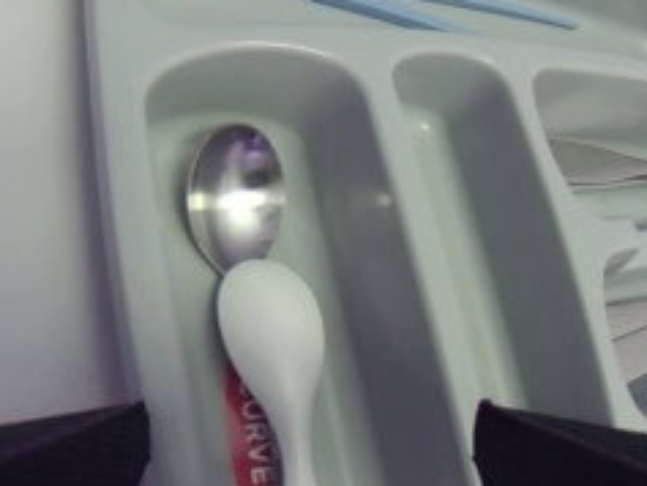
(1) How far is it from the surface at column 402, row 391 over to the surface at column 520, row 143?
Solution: 82 millimetres
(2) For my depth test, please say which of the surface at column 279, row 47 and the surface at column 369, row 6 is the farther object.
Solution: the surface at column 369, row 6
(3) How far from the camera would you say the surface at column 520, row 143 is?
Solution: 177 millimetres
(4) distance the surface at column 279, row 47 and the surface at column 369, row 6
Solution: 86 millimetres
